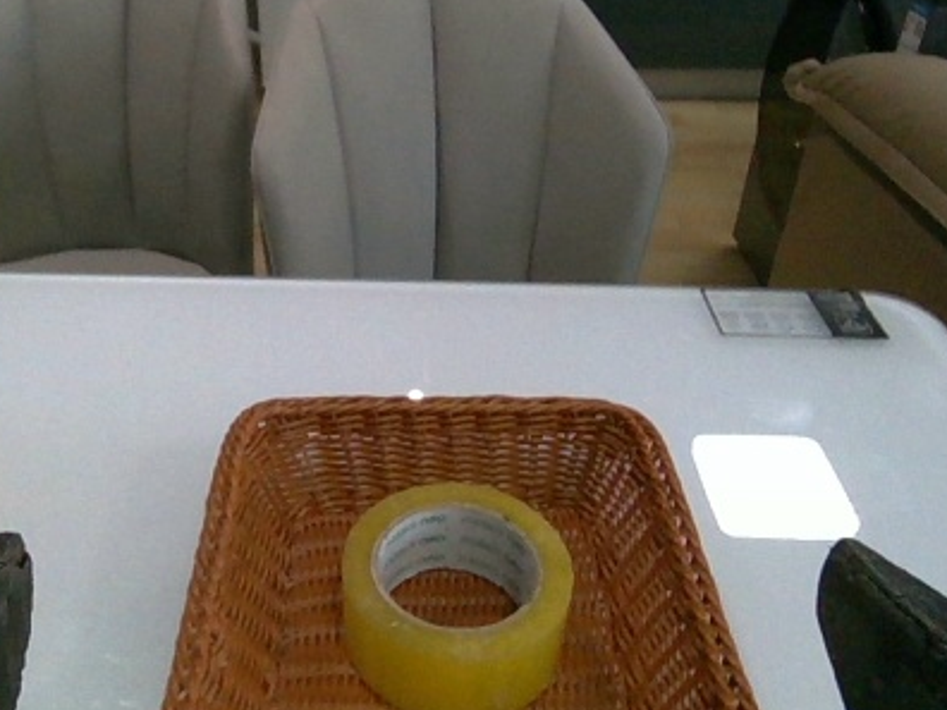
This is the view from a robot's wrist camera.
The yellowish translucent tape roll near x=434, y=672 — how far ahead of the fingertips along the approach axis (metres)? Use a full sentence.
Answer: The approach depth from the fingertips to the yellowish translucent tape roll near x=434, y=672 is about 0.222m.
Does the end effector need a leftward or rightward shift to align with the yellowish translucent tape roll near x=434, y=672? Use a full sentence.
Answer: Relative to my fingers, the yellowish translucent tape roll near x=434, y=672 is on my right.
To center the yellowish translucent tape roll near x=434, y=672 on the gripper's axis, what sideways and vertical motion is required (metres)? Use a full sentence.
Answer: Aligning the claw with the yellowish translucent tape roll near x=434, y=672 in the gripper's own frame takes 0.030m right and 0.270m down.
